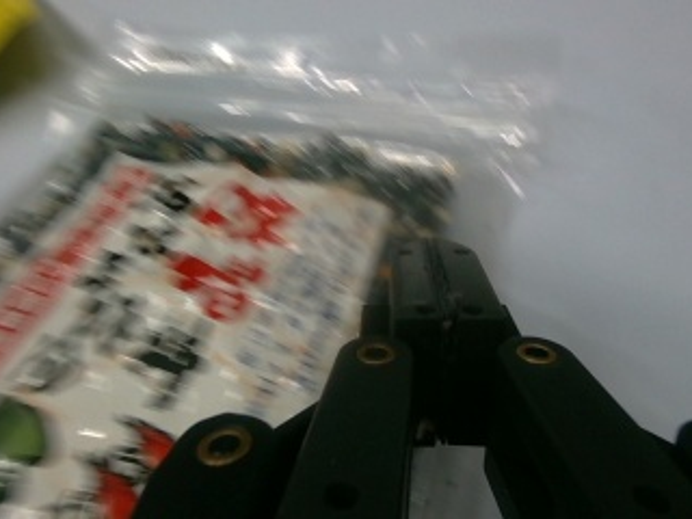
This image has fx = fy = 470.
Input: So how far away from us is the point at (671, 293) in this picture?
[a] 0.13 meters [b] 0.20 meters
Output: [a] 0.13 meters
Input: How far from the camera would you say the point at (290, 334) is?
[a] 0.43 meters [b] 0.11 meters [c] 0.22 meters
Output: [b] 0.11 meters
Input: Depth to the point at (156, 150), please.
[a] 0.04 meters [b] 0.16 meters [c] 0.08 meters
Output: [b] 0.16 meters
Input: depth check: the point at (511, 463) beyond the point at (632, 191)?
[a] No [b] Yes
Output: [a] No
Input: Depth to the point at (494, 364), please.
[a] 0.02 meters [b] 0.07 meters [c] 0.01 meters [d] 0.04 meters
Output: [b] 0.07 meters
